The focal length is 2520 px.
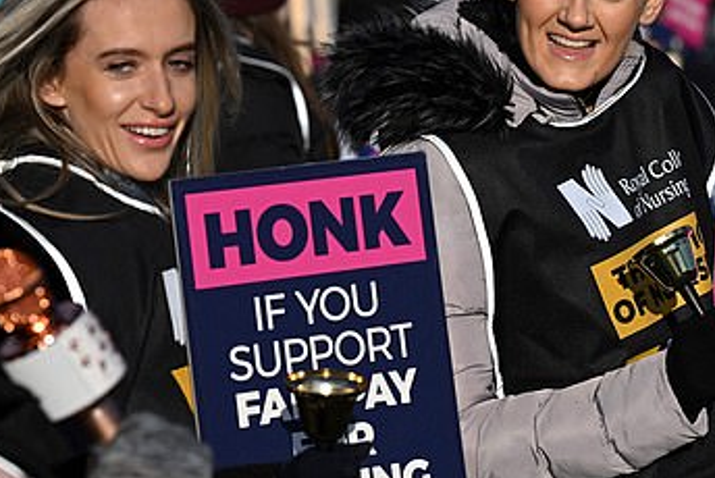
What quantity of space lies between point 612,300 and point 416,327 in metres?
0.33

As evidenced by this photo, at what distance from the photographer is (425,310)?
13.1 feet

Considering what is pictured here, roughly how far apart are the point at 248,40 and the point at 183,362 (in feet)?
10.8

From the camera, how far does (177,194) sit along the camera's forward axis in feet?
12.8

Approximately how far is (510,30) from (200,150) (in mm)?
586

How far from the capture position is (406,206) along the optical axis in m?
3.98

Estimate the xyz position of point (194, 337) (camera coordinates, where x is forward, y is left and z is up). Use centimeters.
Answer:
(391, 25, -15)

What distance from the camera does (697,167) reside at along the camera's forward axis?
14.0ft

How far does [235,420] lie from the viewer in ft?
12.8

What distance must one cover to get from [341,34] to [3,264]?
1.07 meters

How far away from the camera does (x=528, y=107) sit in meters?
4.12

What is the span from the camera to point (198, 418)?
387 centimetres

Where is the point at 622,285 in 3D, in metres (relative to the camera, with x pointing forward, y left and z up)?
(4.08, -0.43, -0.08)

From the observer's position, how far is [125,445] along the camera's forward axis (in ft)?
8.39

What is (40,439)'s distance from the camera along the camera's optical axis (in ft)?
8.62

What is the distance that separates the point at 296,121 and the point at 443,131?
2.45 meters

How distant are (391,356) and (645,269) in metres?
0.46

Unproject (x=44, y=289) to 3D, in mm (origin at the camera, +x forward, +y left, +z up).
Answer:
(3370, 416, -68)
